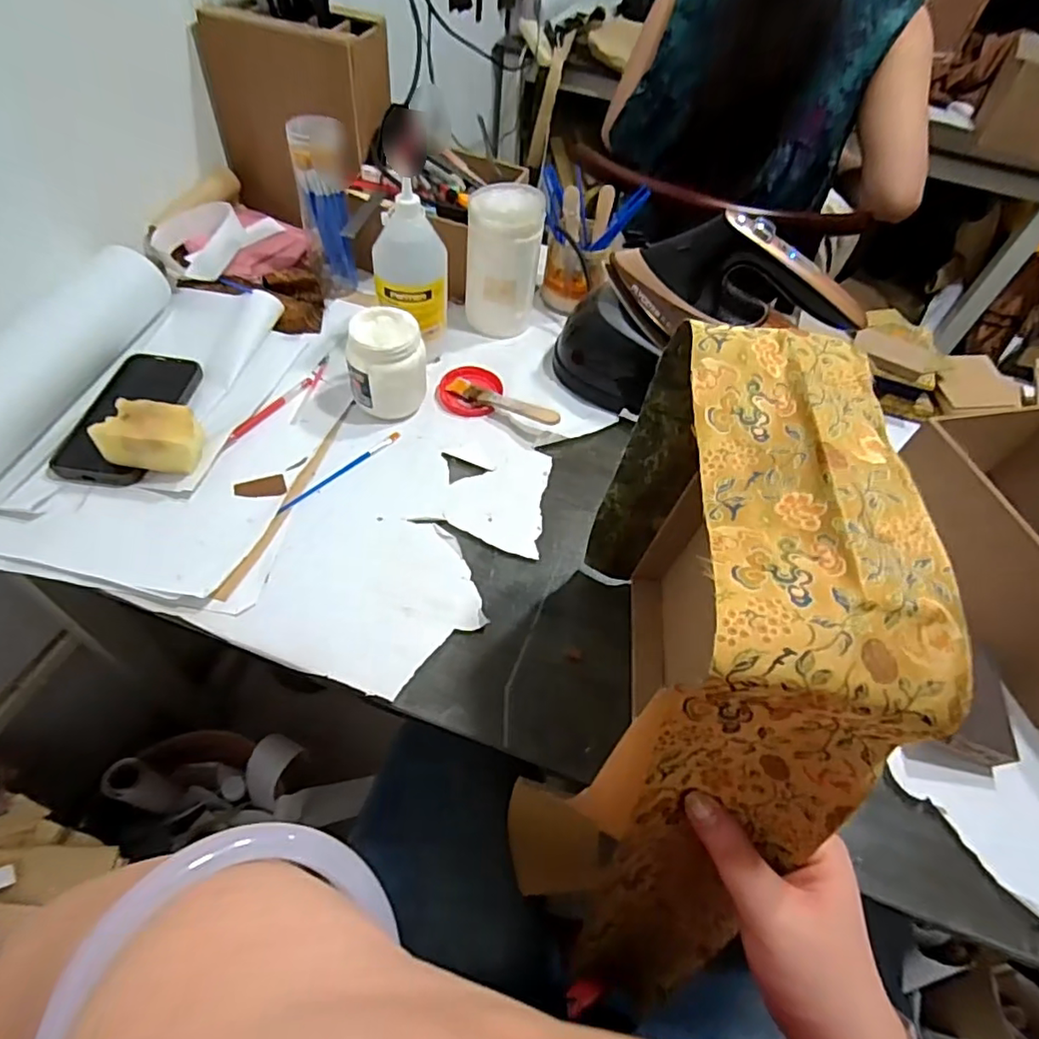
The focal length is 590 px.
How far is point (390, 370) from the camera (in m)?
0.57
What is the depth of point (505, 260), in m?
0.65
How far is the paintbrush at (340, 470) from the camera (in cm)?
57.9
